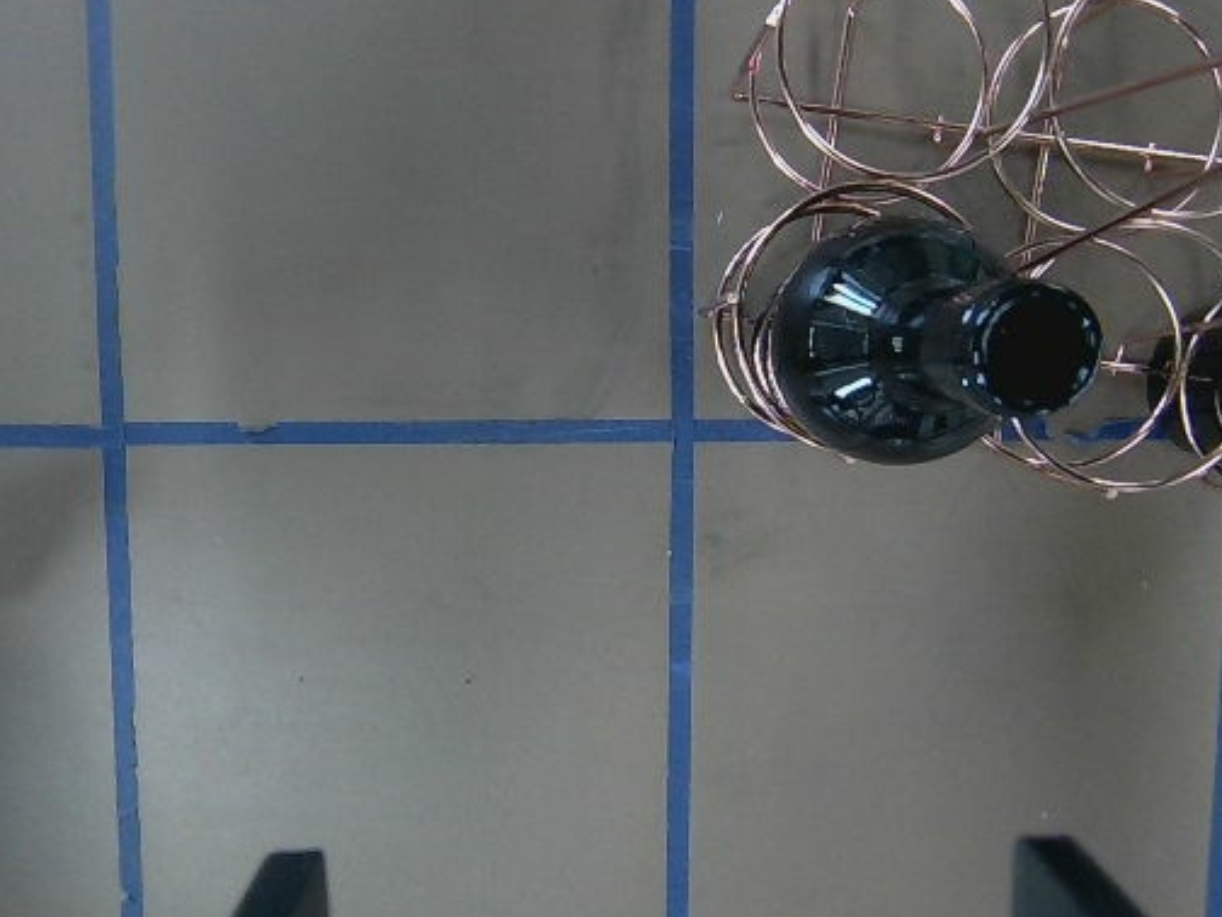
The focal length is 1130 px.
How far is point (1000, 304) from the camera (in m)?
0.222
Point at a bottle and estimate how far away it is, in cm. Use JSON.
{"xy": [910, 343], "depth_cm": 27.1}
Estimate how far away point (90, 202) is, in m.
0.478
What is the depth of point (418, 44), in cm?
46.9
